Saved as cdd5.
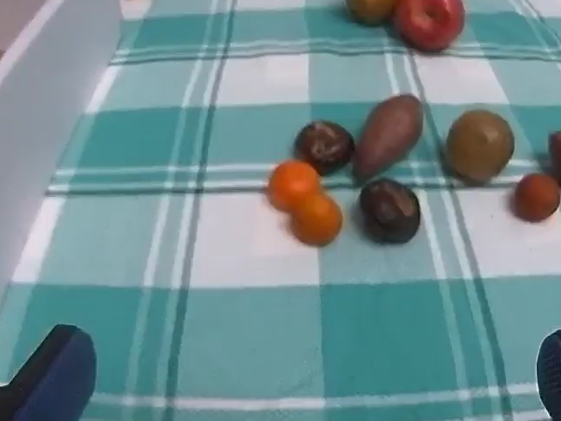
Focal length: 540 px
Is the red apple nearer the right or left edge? right
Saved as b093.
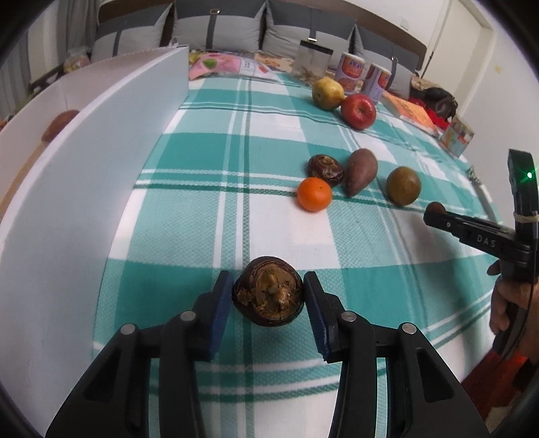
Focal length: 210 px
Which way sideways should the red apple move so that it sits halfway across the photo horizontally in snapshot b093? left
